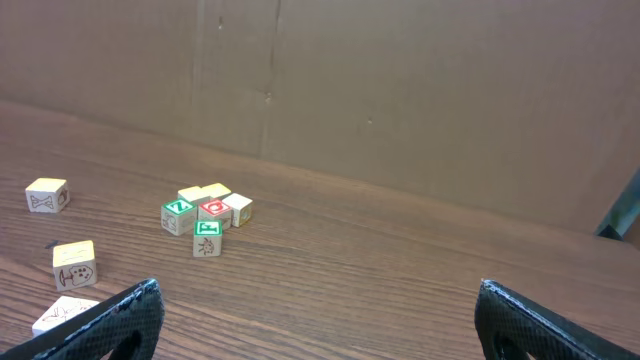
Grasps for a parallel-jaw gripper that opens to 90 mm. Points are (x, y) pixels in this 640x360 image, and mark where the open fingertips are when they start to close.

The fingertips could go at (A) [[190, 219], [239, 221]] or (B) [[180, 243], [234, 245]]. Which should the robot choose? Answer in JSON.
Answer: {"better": "B", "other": "misses"}

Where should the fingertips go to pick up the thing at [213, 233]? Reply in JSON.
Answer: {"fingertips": [[183, 245], [229, 244]]}

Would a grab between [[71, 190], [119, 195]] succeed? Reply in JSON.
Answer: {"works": false, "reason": "misses"}

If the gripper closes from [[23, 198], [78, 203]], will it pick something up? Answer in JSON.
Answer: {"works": true}

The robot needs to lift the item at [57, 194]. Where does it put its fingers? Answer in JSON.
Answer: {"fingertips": [[24, 200], [75, 203]]}

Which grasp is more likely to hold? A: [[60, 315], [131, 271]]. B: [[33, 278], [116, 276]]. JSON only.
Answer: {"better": "B", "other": "misses"}

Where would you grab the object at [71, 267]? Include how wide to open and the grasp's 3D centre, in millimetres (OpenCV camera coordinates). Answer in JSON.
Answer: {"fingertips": [[41, 280], [109, 265]], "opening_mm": 52, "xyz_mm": [-230, 90, 308]}

